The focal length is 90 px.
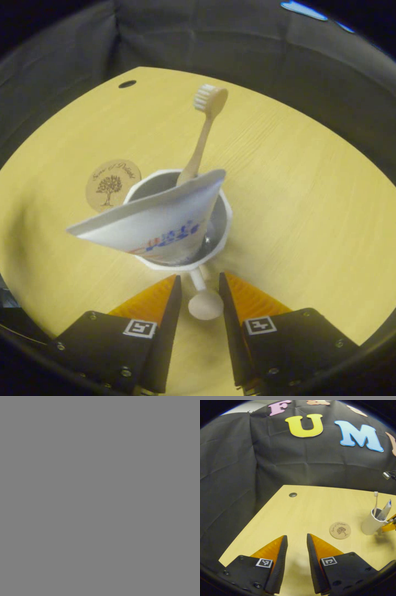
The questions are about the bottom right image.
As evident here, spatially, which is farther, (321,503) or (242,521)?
(242,521)

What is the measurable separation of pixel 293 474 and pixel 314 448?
0.334 meters

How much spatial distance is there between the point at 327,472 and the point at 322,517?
442 millimetres

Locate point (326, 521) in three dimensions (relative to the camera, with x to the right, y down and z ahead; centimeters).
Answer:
(14.5, 13.0, 40.7)

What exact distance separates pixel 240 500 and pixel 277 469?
0.518 m

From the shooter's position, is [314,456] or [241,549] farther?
[314,456]

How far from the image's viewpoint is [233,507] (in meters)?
0.683

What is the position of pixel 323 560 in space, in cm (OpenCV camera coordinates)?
(2.6, 6.8, 6.1)

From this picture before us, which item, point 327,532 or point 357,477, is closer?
point 327,532

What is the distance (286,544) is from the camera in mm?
112

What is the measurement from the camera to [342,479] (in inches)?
25.69

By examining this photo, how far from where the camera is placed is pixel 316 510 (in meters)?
0.481

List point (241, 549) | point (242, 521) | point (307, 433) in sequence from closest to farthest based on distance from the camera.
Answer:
point (241, 549) < point (307, 433) < point (242, 521)

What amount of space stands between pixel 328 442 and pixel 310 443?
14.8cm

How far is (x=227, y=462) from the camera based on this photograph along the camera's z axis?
20.61 inches

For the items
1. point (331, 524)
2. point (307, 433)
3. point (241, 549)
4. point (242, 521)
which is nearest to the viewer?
point (241, 549)

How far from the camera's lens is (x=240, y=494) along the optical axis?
745mm

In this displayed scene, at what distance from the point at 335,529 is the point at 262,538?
0.338 meters

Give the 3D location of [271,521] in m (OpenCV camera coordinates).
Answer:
(-0.139, 0.141, 0.428)

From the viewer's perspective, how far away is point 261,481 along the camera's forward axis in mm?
919

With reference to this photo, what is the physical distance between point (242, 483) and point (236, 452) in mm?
369

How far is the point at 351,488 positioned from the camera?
25.87 inches

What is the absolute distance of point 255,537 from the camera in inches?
13.10
